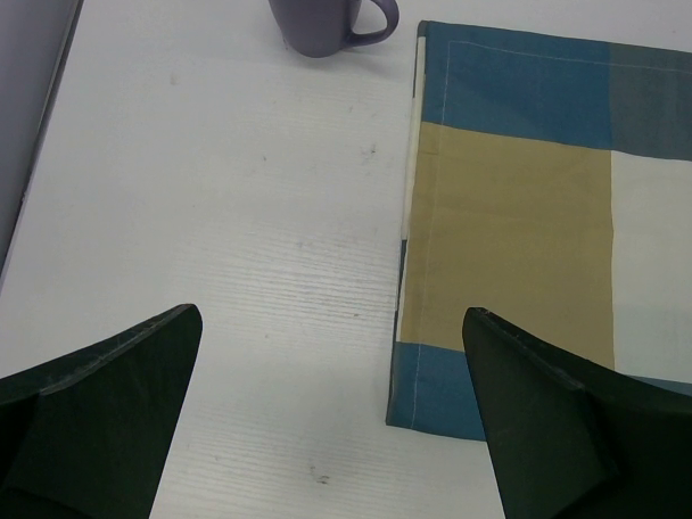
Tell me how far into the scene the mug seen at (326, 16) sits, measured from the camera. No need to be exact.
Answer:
It's 34 centimeters away.
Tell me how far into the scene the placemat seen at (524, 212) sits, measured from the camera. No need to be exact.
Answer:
It's 38 centimeters away.
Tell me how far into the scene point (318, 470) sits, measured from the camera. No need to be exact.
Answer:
It's 34 centimeters away.
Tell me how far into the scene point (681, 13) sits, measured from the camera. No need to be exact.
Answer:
It's 43 centimeters away.
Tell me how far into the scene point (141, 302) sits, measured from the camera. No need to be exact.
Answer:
It's 36 centimeters away.
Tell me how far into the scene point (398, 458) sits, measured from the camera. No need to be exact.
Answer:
It's 34 centimeters away.
